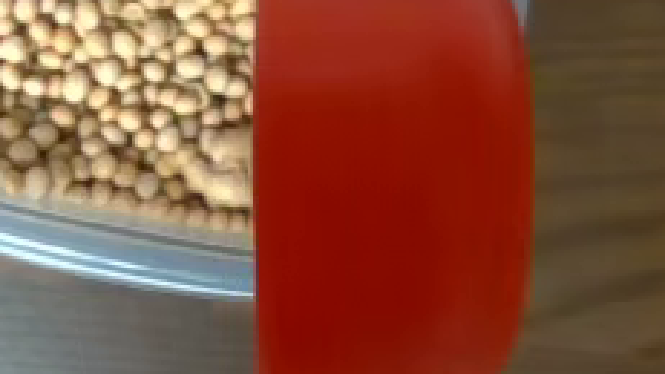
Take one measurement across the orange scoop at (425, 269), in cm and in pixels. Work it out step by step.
Physical span ≈ 2.7 cm
Edges: (256, 268), (524, 270)
Apparent span = √((524 - 256)² + (270 - 268)²) = 268 px
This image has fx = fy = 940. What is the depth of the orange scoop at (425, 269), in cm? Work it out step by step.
Depth = focal length × physical span / apparent span = 940 × 2.7 / 268 = 9.5 cm
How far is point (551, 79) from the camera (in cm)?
29.9
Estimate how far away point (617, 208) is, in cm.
30.7
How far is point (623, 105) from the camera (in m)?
0.303
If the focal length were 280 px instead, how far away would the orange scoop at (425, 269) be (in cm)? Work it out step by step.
Depth = focal length × physical span / apparent span = 280 × 2.7 / 268 = 2.8 cm
